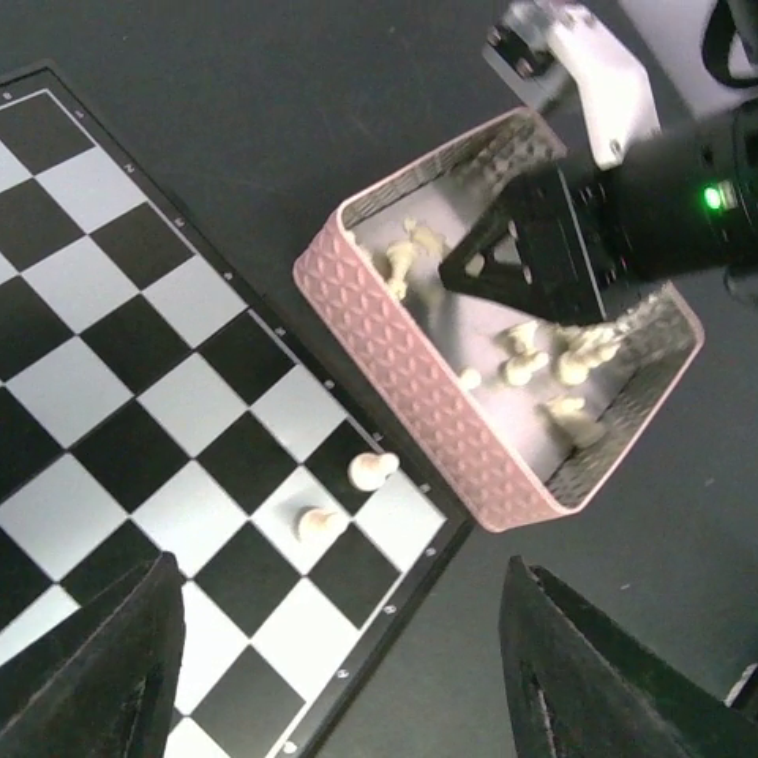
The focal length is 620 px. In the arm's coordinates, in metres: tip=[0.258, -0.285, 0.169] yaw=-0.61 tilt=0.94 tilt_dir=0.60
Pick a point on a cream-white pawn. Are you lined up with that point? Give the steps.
Cream-white pawn: pixel (371, 469)
Spot straight below the gripper: (166, 626)
Gap right in the image ≈ 0.074 m
Gap up in the image ≈ 0.063 m
Image right, in the arm's axes = (cos(yaw), sin(yaw)) = (cos(-0.61), sin(-0.61)) = (0.820, -0.573)
Image up, in the arm's axes = (-sin(yaw), cos(yaw)) = (0.573, 0.820)
Move = gap right × image right + gap up × image up = 0.074 × (0.820, -0.573) + 0.063 × (0.573, 0.820) = (0.097, 0.009) m
Goal = tip + move = (0.258, -0.285) + (0.097, 0.009) = (0.355, -0.276) m
Length of the move = √(0.097² + 0.009²) = 0.097 m
Lined up (within 0.02 m)? 0.097 ≥ 0.02, so no
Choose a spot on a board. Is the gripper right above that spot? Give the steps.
Board: pixel (70, 398)
Spot straight below the gripper: (166, 626)
Gap right in the image ≈ -0.044 m
Gap up in the image ≈ 0.077 m
Image right, in the arm's axes = (cos(yaw), sin(yaw)) = (cos(-0.61), sin(-0.61)) = (0.820, -0.573)
Image up, in the arm's axes = (-sin(yaw), cos(yaw)) = (0.573, 0.820)
Move = gap right × image right + gap up × image up = -0.044 × (0.820, -0.573) + 0.077 × (0.573, 0.820) = (0.008, 0.088) m
Goal = tip + move = (0.258, -0.285) + (0.008, 0.088) = (0.266, -0.197) m
Length of the move = √(0.008² + 0.088²) = 0.088 m
Lined up (within 0.02 m)? 0.088 ≥ 0.02, so no
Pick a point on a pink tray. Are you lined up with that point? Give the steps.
Pink tray: pixel (378, 332)
Spot straight below the gripper: (166, 626)
Gap right in the image ≈ 0.075 m
Gap up in the image ≈ 0.125 m
Image right, in the arm's axes = (cos(yaw), sin(yaw)) = (cos(-0.61), sin(-0.61)) = (0.820, -0.573)
Image up, in the arm's axes = (-sin(yaw), cos(yaw)) = (0.573, 0.820)
Move = gap right × image right + gap up × image up = 0.075 × (0.820, -0.573) + 0.125 × (0.573, 0.820) = (0.133, 0.060) m
Goal = tip + move = (0.258, -0.285) + (0.133, 0.060) = (0.391, -0.225) m
Length of the move = √(0.133² + 0.060²) = 0.146 m
Lined up (within 0.02 m)? 0.146 ≥ 0.02, so no
